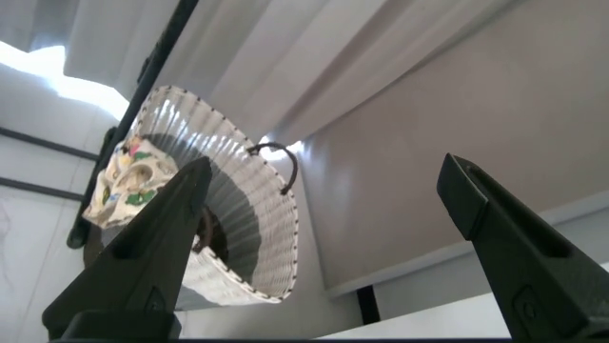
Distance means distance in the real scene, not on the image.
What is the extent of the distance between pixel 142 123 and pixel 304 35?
603 millimetres

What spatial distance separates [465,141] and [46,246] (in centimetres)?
131.7

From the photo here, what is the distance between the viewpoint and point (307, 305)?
1.24 meters

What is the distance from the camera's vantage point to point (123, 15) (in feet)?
2.91

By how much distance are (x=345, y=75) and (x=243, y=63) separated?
414mm

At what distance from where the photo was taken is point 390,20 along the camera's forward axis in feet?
3.46

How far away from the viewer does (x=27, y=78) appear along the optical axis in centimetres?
89.1

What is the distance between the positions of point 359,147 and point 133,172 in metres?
1.10

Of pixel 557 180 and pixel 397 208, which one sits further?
pixel 397 208

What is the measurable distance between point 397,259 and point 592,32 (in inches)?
38.07

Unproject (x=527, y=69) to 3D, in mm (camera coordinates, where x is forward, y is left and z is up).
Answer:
(1038, -775, 354)

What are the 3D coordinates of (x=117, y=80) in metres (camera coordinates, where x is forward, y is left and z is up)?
(1.035, 0.623, 0.311)

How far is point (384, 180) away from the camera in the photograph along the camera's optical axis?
129.6cm

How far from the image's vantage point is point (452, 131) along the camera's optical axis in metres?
1.16

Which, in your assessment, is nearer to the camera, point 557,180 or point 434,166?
point 557,180

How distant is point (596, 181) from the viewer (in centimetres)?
84.4

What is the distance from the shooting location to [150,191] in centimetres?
49.8

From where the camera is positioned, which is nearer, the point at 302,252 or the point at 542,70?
the point at 542,70

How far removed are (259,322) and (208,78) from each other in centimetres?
86.4

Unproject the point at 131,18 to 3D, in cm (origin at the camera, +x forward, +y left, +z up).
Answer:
(89.6, 49.9, 45.3)

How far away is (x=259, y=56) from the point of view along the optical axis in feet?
3.37
